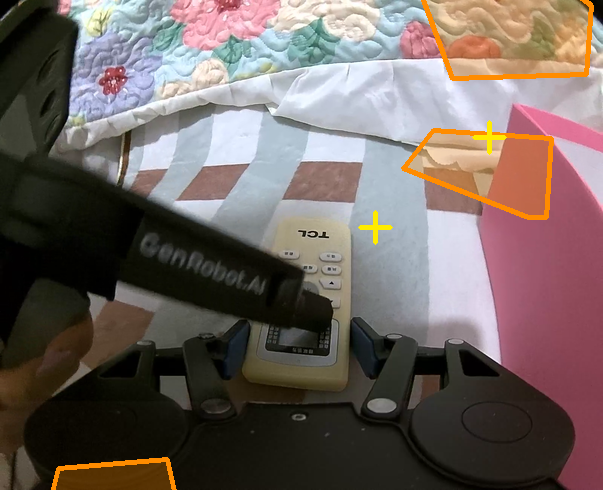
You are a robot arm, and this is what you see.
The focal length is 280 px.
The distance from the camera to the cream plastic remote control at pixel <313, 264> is 0.16 m.
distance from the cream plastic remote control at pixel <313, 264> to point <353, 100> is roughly 0.21 m
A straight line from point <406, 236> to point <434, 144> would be 0.13 m long.
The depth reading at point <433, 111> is 0.23 m.
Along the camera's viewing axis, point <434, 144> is 0.26 m out.
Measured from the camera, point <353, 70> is 0.24 m away.
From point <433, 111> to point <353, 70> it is 0.09 m.
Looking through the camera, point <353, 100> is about 0.26 m away.
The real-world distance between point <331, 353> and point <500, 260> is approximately 0.12 m.
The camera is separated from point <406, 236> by 0.20 m.
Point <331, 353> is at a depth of 0.12 m.
